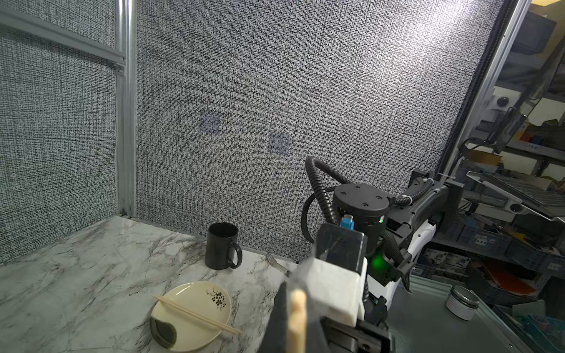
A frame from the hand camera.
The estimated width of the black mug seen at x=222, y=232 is 9 centimeters.
